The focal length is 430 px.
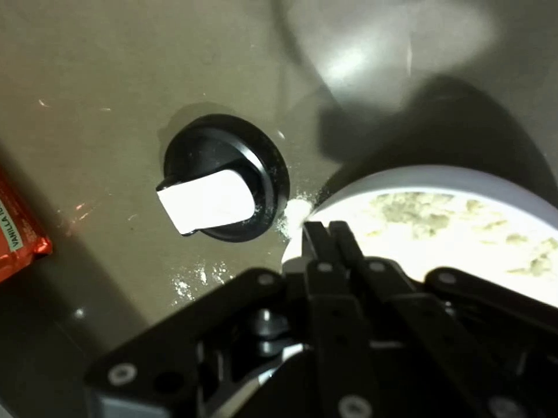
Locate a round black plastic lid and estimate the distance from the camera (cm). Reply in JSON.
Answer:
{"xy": [224, 164], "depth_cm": 27.6}

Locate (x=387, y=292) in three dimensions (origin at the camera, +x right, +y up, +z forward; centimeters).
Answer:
(2.8, -2.2, 11.4)

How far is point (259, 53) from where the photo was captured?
26.1cm

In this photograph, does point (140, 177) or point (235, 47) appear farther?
point (140, 177)

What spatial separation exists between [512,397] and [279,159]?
22.6cm

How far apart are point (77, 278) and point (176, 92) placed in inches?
11.32

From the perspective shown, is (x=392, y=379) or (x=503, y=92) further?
(x=503, y=92)

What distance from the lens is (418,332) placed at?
9.3 cm

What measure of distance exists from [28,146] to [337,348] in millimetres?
409

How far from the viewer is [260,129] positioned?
0.29 m

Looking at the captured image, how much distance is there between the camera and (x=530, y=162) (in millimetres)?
232

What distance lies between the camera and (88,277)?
18.33 inches

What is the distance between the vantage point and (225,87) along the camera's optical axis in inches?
11.07

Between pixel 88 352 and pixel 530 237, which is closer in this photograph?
pixel 530 237

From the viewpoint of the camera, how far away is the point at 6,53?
348 mm

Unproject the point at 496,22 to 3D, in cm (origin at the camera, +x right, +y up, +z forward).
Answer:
(10.2, 8.8, 20.8)

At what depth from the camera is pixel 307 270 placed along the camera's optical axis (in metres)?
0.13

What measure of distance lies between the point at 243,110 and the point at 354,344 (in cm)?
22.1
